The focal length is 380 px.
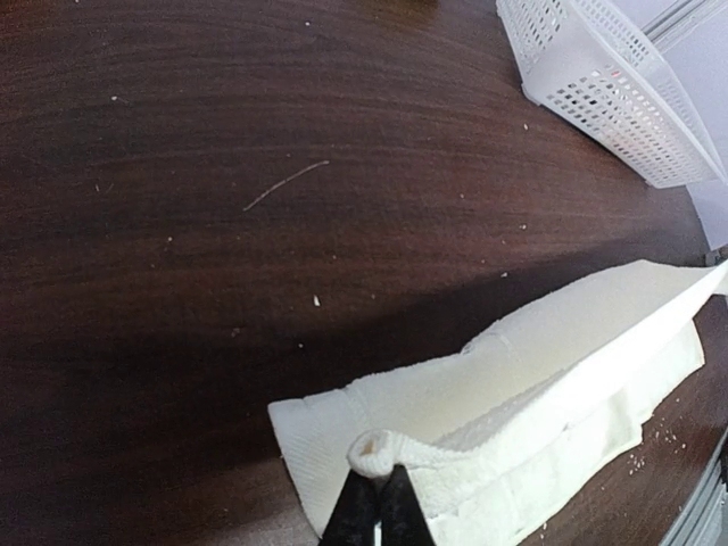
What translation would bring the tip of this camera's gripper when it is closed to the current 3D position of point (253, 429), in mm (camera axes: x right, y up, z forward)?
(-49, -5, 49)

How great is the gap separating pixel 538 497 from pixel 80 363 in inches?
9.57

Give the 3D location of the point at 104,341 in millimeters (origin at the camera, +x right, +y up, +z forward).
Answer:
(-107, -23, 125)

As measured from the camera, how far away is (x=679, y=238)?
42.1 centimetres

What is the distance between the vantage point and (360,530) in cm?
6.4

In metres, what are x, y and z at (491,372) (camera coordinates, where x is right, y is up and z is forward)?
(0.056, -0.041, 0.171)

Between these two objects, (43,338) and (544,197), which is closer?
(43,338)

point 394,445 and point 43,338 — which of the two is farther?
point 43,338

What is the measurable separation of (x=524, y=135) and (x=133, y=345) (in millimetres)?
315

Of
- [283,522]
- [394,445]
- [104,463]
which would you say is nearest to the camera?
[394,445]

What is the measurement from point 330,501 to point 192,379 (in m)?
0.075

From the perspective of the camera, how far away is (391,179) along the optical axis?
211 mm

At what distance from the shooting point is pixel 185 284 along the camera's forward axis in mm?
147

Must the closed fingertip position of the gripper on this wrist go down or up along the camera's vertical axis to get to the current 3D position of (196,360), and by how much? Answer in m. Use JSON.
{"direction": "up", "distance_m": 0.023}

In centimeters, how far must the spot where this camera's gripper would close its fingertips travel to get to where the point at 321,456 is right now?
5.9

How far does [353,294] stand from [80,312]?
0.402 ft

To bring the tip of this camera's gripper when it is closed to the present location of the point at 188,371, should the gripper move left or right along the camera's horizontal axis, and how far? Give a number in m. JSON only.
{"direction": "left", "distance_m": 0.075}

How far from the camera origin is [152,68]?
0.545 feet

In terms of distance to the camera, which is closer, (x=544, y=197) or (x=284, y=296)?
(x=284, y=296)

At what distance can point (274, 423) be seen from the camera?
0.478 ft

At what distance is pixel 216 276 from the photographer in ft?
0.504

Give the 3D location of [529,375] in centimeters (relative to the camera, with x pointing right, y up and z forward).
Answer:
(7.5, -4.4, 17.0)

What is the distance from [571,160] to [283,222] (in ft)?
0.936

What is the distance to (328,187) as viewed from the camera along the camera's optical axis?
0.191m

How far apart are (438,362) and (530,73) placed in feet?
0.943

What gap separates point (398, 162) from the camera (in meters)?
0.218

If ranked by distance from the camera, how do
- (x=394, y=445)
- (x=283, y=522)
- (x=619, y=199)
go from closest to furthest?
(x=394, y=445)
(x=283, y=522)
(x=619, y=199)
